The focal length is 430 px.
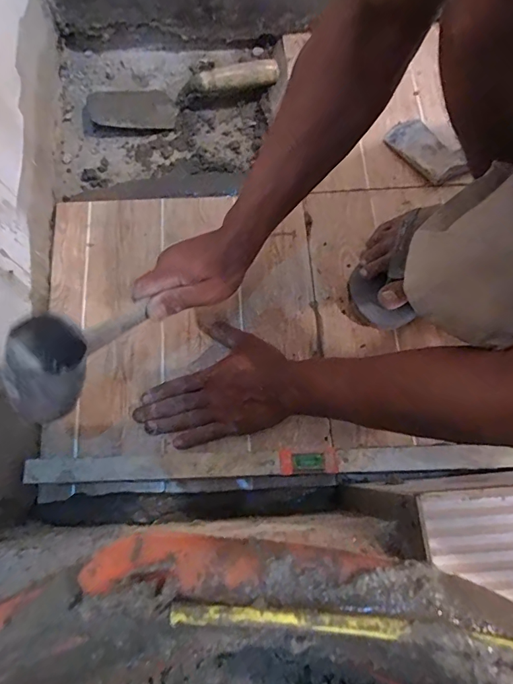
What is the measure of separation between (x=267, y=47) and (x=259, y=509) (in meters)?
0.73

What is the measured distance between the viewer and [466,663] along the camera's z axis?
11.3 centimetres

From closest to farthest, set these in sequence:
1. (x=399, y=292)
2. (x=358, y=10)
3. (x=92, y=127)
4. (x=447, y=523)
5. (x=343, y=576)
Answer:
(x=343, y=576)
(x=447, y=523)
(x=358, y=10)
(x=399, y=292)
(x=92, y=127)

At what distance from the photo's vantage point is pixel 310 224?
605mm

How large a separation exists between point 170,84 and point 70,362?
0.58m

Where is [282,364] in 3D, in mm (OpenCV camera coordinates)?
(29, 26, 501)

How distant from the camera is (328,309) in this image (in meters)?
0.57

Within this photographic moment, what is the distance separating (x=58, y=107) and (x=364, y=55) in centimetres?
51.5

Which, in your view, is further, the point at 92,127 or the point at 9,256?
the point at 92,127

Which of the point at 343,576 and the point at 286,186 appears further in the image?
the point at 286,186

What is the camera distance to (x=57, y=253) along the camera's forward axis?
0.57 m

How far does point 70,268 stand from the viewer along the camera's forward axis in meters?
0.56

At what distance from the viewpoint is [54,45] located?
65.3 centimetres

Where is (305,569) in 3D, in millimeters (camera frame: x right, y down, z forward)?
(15, 69, 131)

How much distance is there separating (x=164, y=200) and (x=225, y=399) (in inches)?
11.84

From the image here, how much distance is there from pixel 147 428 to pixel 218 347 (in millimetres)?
131

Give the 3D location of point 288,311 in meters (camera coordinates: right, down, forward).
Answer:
(0.041, -0.040, 0.568)

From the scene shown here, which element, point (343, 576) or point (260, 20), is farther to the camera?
point (260, 20)

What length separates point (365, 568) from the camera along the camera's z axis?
0.13 meters

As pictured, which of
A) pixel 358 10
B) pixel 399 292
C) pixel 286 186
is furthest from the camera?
pixel 399 292

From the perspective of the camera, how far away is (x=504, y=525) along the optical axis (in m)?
0.27

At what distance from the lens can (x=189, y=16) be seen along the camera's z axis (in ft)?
2.21

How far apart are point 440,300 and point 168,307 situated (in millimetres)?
245
